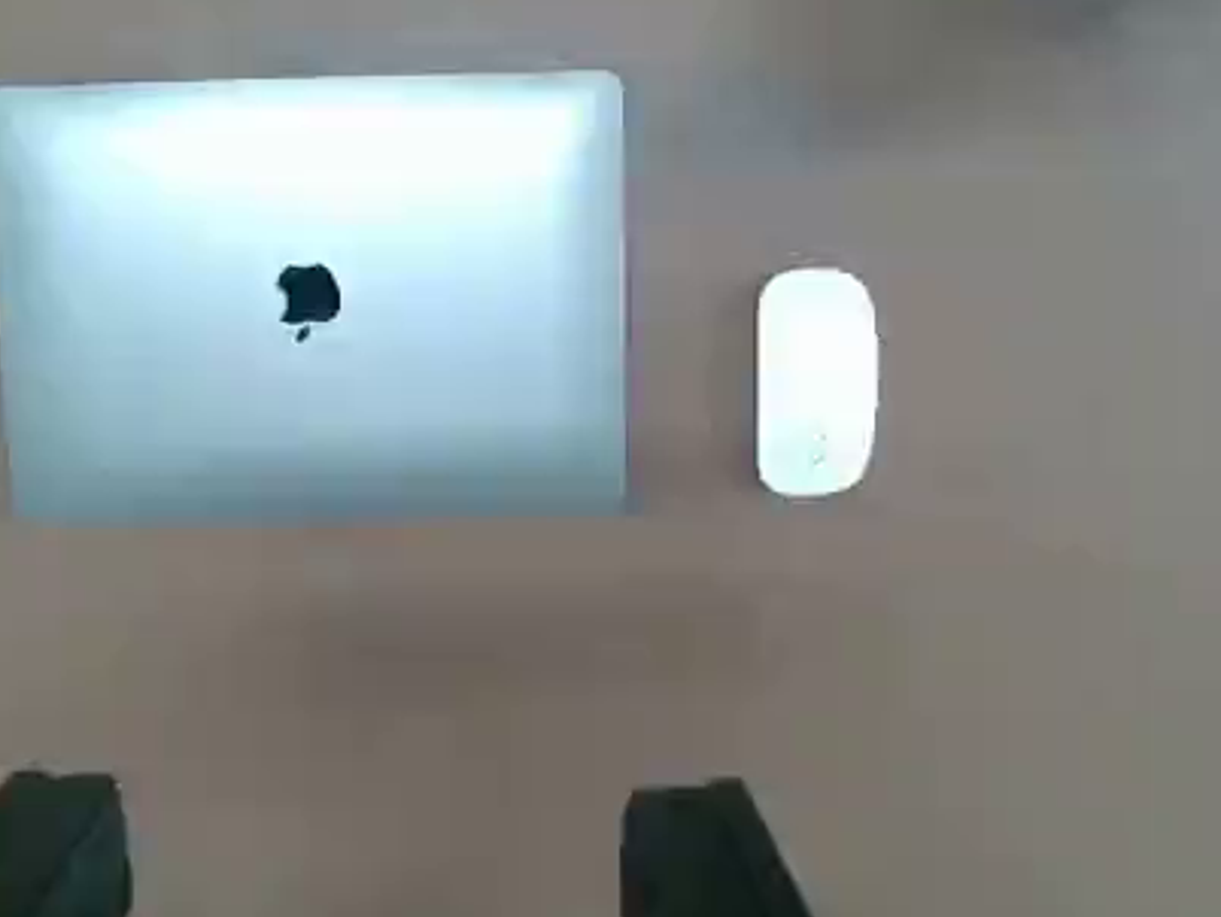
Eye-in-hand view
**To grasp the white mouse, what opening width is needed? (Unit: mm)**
about 59mm

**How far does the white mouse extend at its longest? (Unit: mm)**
about 113mm

